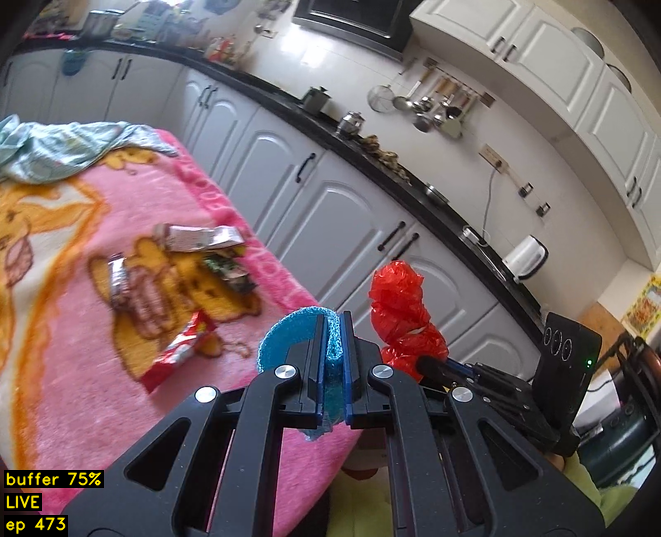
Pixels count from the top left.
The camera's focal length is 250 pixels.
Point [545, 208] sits 0.937 meters from the camera.
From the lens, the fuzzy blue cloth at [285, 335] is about 0.138 meters away.
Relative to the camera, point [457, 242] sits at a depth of 0.718 meters.
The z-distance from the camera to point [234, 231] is 0.343 meters.
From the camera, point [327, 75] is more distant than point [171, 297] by 1.019 meters.
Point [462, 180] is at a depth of 1.138 meters.
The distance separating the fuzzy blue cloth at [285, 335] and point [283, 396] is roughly 0.066 meters.
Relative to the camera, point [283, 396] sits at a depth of 0.073 meters.
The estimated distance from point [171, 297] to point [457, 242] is 0.749 meters.
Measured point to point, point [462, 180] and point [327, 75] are 1.027 meters apart.
